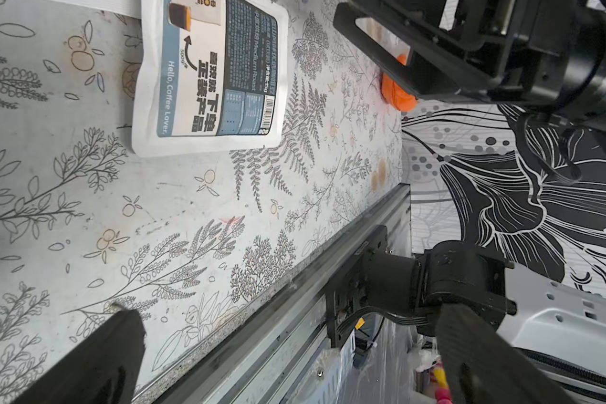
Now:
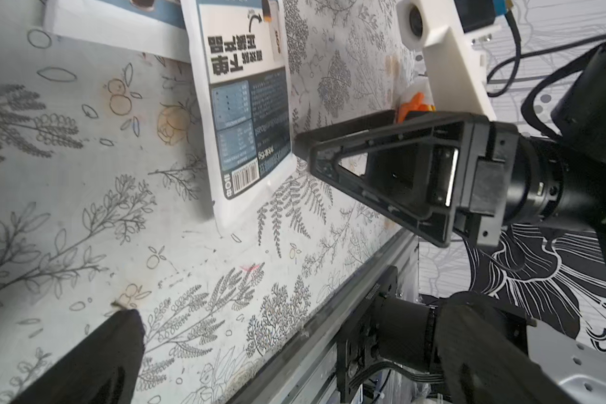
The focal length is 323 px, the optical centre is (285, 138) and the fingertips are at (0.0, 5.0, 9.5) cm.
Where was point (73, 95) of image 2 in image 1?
[33, 50]
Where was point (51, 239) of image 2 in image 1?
[24, 184]
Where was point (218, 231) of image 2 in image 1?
[194, 184]
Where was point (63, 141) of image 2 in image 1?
[27, 94]
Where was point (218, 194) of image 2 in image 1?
[191, 149]
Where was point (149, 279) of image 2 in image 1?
[126, 225]
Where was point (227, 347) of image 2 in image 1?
[211, 291]
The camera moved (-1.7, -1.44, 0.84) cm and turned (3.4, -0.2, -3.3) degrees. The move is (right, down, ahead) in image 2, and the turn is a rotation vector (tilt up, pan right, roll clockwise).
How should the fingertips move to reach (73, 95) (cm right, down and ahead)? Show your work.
In image 1: (33, 50)
Lens distortion: small, but non-square pixels can throw off triangulation
Depth ~ 11.3 cm
Right of the camera = (x - centre x) * depth / focal length = (73 - 285) * 11.3 / 323 = -7.4 cm
Down from the camera = (y - centre y) * depth / focal length = (95 - 138) * 11.3 / 323 = -1.5 cm
From the fingertips = (right, down, depth) - fingertips = (-7.4, -1.5, 11.3) - (0.0, 5.0, 9.5) = (-7.4, -6.5, 1.8) cm
Between the fingers? no
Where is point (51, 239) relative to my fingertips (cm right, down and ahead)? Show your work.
In image 1: (24, 184)
Lens distortion: small, but non-square pixels can throw off triangulation
Depth ~ 10.9 cm
Right of the camera ~ -7.9 cm
Down from the camera ~ 3.2 cm
From the fingertips = (right, down, depth) - fingertips = (-7.9, 3.2, 10.9) - (0.0, 5.0, 9.5) = (-7.9, -1.8, 1.4) cm
Between the fingers? no
